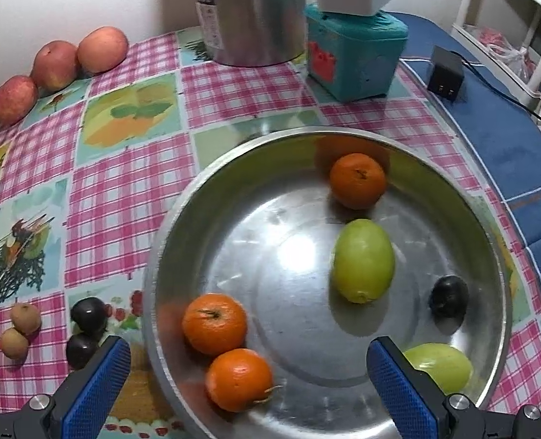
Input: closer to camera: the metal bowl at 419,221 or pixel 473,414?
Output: pixel 473,414
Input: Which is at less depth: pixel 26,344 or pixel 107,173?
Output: pixel 26,344
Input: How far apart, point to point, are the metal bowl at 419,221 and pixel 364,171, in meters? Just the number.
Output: 0.061
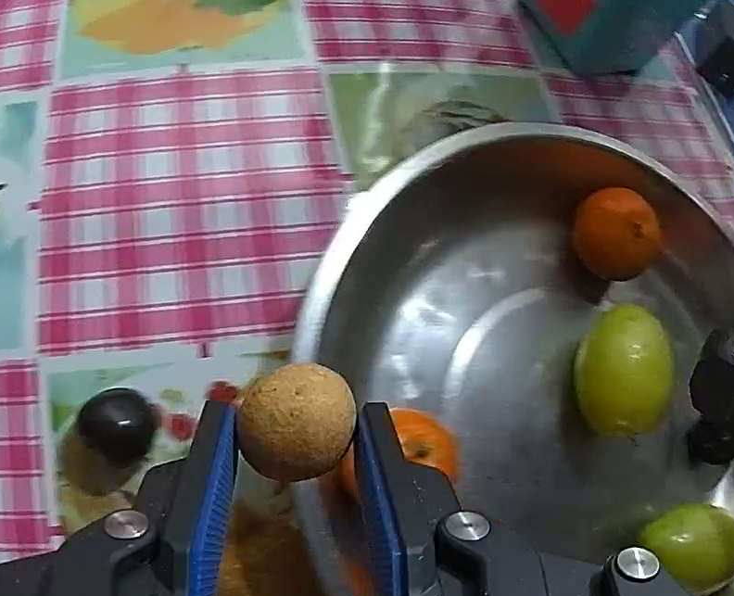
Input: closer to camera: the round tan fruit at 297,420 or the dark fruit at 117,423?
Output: round tan fruit
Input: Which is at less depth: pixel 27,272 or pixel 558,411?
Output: pixel 27,272
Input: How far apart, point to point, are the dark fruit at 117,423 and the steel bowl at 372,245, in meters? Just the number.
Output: 0.101
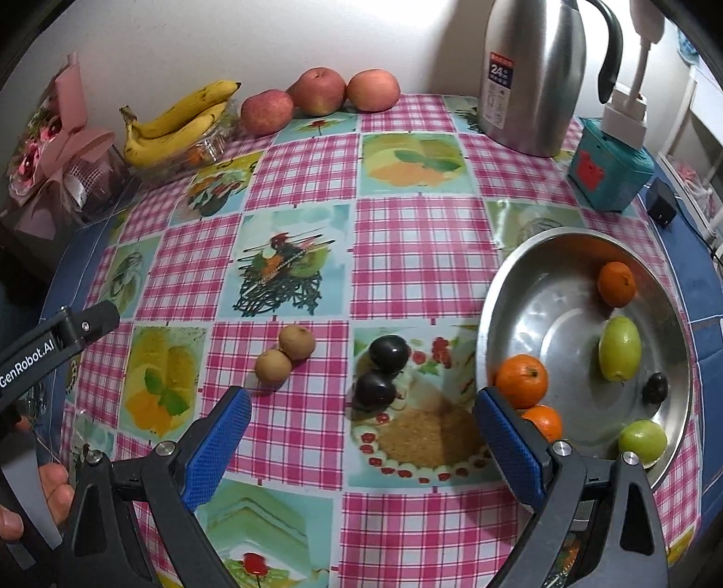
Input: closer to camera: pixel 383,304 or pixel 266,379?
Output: pixel 266,379
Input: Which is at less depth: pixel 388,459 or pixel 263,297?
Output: pixel 388,459
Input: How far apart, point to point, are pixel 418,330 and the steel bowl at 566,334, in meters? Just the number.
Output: 0.123
